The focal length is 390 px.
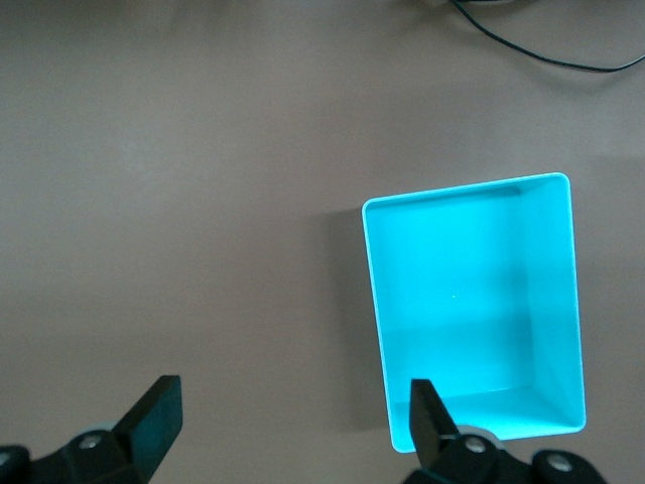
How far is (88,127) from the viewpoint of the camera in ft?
1.808

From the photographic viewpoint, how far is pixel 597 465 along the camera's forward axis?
0.590 metres

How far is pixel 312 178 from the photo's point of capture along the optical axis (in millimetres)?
553

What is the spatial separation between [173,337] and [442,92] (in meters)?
0.525

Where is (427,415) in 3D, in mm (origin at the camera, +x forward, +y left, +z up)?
(121, -32, -54)

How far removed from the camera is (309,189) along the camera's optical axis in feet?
1.820

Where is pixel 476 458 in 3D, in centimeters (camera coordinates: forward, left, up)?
(9.8, -3.9, -5.5)

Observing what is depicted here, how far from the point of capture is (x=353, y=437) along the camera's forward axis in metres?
0.593

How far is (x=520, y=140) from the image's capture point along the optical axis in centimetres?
54.2

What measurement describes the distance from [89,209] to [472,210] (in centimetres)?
55.2

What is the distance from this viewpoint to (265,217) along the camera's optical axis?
560 millimetres

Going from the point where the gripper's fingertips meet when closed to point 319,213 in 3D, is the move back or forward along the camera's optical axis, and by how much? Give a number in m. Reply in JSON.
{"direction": "forward", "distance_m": 0.394}

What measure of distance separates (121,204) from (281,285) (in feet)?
0.855

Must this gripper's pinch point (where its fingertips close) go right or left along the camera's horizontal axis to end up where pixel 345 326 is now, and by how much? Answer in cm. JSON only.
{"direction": "right", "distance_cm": 4.1}

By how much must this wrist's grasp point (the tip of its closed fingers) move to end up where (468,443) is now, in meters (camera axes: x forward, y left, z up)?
(-0.059, -0.050, 0.006)

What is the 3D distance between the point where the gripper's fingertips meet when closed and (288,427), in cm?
48.4

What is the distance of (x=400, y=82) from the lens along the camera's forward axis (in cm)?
53.7

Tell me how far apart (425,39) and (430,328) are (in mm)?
406

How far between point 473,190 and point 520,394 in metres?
0.309

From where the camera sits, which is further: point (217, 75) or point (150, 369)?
point (150, 369)

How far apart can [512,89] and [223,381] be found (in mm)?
593

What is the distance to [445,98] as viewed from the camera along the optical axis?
1.765 ft

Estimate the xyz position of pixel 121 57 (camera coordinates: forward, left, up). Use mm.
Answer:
(540, 285, 260)

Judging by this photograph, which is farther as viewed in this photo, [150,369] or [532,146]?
[150,369]
